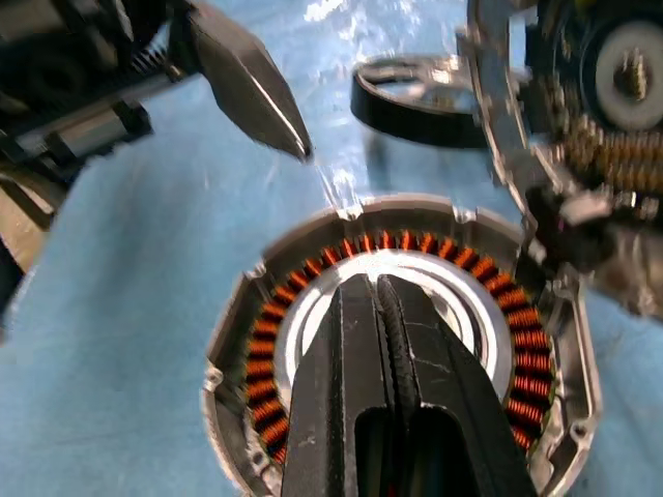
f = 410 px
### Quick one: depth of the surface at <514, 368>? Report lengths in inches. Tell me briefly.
4 inches or so.

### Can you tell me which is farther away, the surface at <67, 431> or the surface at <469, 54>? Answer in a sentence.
The farther one is the surface at <67, 431>.

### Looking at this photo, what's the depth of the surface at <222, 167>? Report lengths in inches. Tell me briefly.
About 9 inches from the camera.

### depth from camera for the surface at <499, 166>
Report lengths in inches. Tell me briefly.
Roughly 4 inches from the viewpoint.

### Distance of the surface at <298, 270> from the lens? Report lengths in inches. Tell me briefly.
5 inches.

